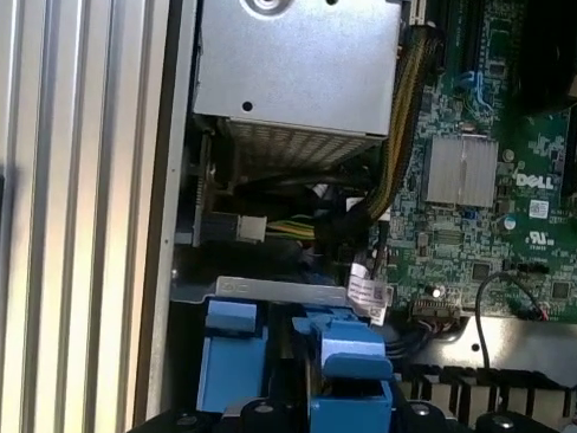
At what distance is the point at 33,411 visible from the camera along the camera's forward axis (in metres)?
0.312

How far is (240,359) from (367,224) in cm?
10.2

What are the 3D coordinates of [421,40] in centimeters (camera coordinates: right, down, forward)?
(6.3, -8.3, 22.0)

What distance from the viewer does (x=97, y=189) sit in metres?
0.312

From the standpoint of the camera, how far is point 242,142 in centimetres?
19.0

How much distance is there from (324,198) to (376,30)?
0.535 ft

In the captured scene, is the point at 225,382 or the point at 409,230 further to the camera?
the point at 409,230

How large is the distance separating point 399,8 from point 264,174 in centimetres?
11.8

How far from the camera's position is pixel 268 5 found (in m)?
0.148

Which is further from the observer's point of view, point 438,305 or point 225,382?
point 438,305

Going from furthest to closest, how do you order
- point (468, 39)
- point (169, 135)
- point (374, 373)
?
1. point (468, 39)
2. point (169, 135)
3. point (374, 373)

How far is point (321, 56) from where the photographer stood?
0.487 ft

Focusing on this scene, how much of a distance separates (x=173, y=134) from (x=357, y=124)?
0.057 meters

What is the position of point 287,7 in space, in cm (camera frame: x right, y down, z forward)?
(0.0, -6.5, 14.7)

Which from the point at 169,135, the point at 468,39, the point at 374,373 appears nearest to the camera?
the point at 374,373

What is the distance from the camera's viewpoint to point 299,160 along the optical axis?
0.233 meters

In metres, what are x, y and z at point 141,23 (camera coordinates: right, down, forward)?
(-0.097, -0.128, 0.312)

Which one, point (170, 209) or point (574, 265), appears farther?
point (574, 265)

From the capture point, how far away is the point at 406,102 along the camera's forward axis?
0.714ft

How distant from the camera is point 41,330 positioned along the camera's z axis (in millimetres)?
311

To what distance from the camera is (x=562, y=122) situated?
30.8cm

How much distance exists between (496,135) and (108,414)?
1.061 ft
